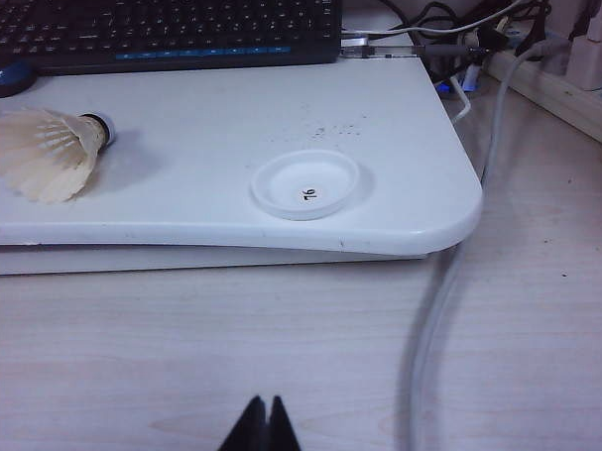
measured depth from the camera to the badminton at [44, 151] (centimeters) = 30
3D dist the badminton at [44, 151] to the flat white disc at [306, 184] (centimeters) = 17
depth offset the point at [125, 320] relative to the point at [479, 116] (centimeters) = -18
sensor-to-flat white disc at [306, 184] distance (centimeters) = 29
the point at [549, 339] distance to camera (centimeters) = 25
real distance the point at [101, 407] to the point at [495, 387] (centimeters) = 20
